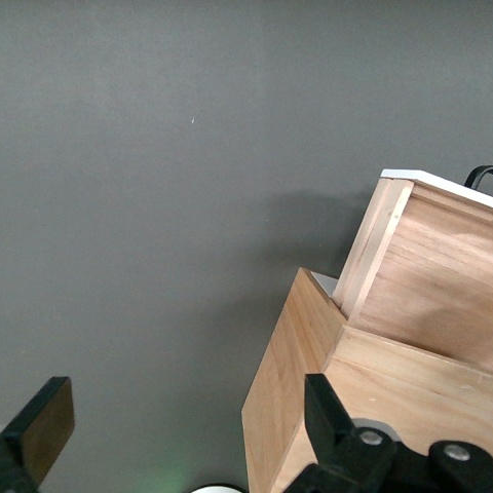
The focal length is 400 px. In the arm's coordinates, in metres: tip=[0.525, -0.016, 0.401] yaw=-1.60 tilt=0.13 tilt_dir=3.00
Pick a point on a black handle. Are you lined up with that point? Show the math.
Black handle: at (481, 172)
Spot straight below the gripper: (212, 230)
Gap right in the image ~ 0.281 m
Gap up in the image ~ 0.081 m
Image right, in the arm's axes = (cos(yaw), sin(yaw)) = (cos(-1.60), sin(-1.60)) = (-0.029, -1.000)
Image up, in the arm's axes = (-sin(yaw), cos(yaw)) = (1.000, -0.029)
Move = gap right * image right + gap up * image up = 0.281 * (-0.029, -1.000) + 0.081 * (1.000, -0.029) = (0.073, -0.283) m
New position = tip + move = (0.525, -0.016) + (0.073, -0.283) = (0.598, -0.299) m
Distance to move = sqrt(0.073**2 + (-0.283)**2) = 0.292 m
Lined up (within 0.02 m)? 0.292 >= 0.02, so no
